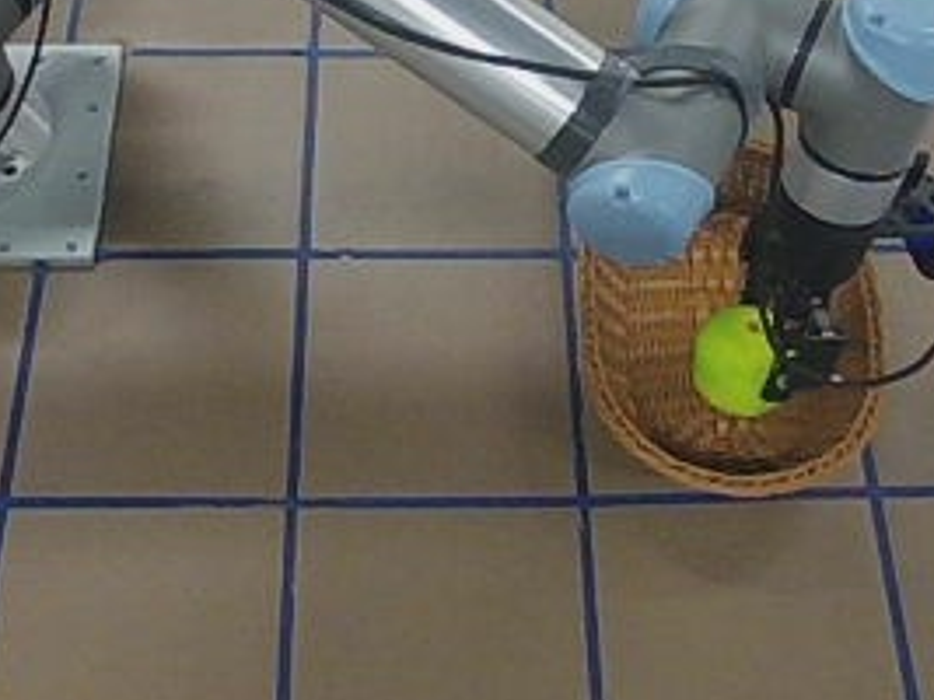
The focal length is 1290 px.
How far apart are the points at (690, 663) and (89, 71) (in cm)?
79.2
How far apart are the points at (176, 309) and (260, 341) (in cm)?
8.3
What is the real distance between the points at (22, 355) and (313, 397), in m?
0.260
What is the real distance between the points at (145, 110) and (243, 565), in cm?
48.0
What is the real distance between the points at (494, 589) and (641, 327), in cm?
26.3
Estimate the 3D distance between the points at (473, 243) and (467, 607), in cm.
34.1
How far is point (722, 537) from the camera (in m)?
1.049
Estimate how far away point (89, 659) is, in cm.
100.4
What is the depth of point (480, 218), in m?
1.203
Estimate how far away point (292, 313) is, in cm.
115.2
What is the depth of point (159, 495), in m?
1.071
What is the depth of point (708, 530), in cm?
105.2
